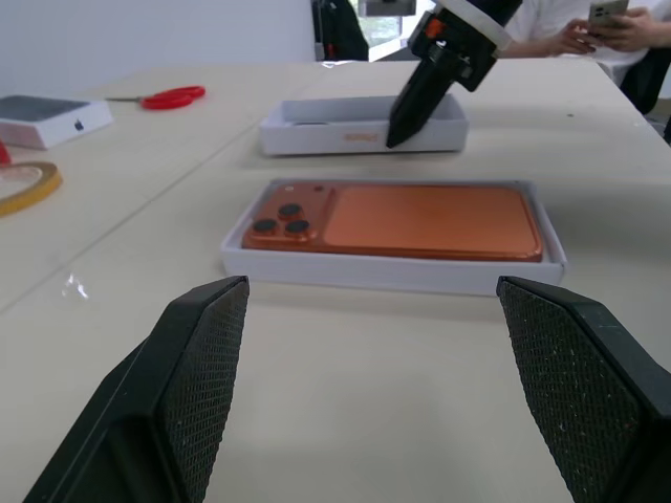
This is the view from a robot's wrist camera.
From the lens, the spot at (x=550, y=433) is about 78mm away.
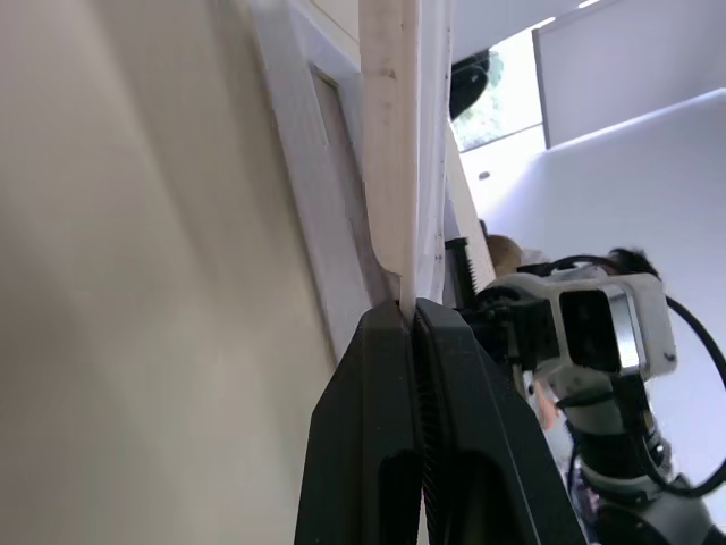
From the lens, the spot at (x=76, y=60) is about 118mm away.
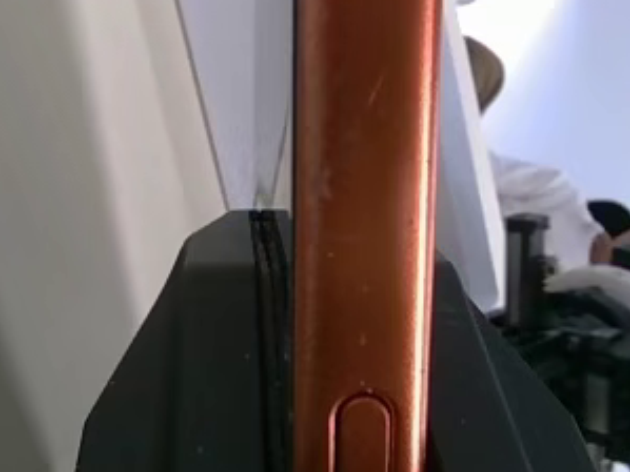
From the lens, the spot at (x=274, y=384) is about 69mm away.
